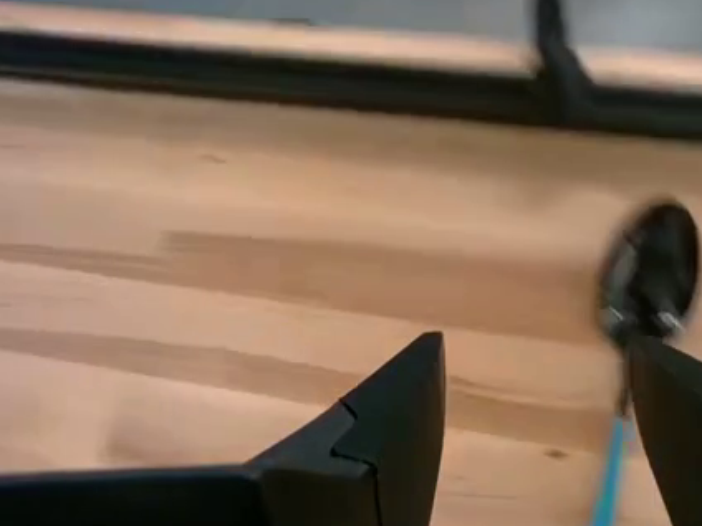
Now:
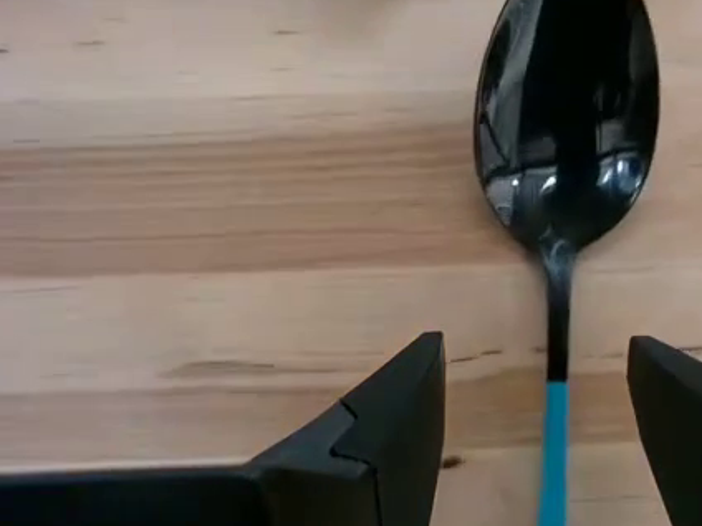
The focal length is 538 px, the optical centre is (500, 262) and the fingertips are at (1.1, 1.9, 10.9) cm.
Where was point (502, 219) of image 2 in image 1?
[607, 327]
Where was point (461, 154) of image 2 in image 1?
[586, 284]
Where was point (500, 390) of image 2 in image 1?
[587, 418]
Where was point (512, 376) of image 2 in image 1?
[595, 411]
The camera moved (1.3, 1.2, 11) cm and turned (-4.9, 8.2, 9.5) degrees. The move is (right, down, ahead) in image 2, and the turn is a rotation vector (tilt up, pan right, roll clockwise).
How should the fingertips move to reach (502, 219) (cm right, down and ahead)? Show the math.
Same point in image 1: (607, 327)
Lens distortion: small
Without the rotation = (607, 327) rotated by (4.9, -8.2, -9.5) degrees = (534, 268)
Disparity in y = 268 − 219 = 49 px
Pixels from centre = 268 − 262 = 6 px
Depth = (focal length × move down − pixels from centre × move ahead) ÷ disparity = (538 × 1.2 − 6 × 11) ÷ 49 = (645.6 − 66) ÷ 49 = 579.6 ÷ 49 = 11.8 cm
Right of the camera = (x − centre x) × depth ÷ focal length = (502 − 500) × 11.8 ÷ 538 = 0.0 cm
Down from the camera = (y − centre y) × depth ÷ focal length = (219 − 262) × 11.8 ÷ 538 = -0.9 cm
Offset = (right, down, depth) − fingertips = (0.0, -0.9, 11.8) − (1.1, 1.9, 10.9) = (-1.1, -2.8, 0.9) cm
Would the fingertips close on that exact spot? no
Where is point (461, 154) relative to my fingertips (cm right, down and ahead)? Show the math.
Same point in image 1: (586, 284)
Lens distortion: small
Without the rotation = (586, 284) rotated by (4.9, -8.2, -9.5) degrees = (507, 230)
Disparity in y = 230 − 154 = 76 px
Pixels from centre = 230 − 262 = -32 px
Depth = (focal length × move down − pixels from centre × move ahead) ÷ disparity = (538 × 1.2 − (-32) × 11) ÷ 76 = (645.6 − (-352)) ÷ 76 = 997.6 ÷ 76 = 13.1 cm
Right of the camera = (x − centre x) × depth ÷ focal length = (461 − 500) × 13.1 ÷ 538 = -0.9 cm
Down from the camera = (y − centre y) × depth ÷ focal length = (154 − 262) × 13.1 ÷ 538 = -2.6 cm
Offset = (right, down, depth) − fingertips = (-0.9, -2.6, 13.1) − (1.1, 1.9, 10.9) = (-2.0, -4.5, 2.2) cm
Would the fingertips close on that exact spot? no
